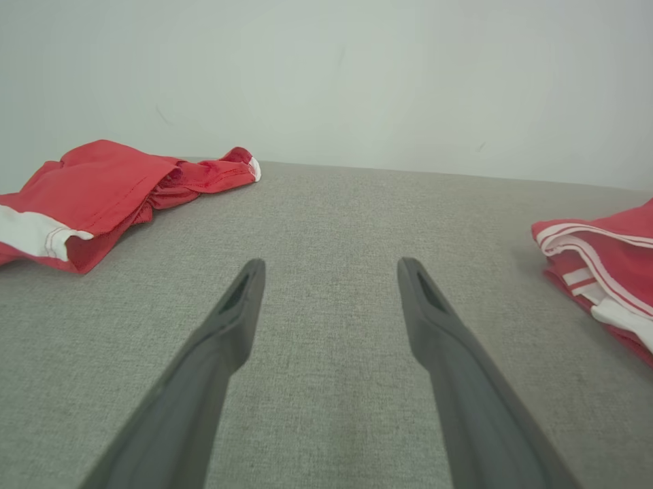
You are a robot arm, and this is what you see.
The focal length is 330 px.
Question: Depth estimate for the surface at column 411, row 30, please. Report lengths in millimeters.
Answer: 517 mm.

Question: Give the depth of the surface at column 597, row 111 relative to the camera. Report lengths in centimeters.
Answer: About 56.3 cm.

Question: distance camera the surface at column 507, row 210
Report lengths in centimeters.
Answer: Looks like 34.8 cm.

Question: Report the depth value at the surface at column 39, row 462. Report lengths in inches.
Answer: About 5.8 in.

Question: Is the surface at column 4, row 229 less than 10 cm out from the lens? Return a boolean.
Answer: false

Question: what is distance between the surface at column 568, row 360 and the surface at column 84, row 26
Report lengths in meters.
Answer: roughly 0.765 m

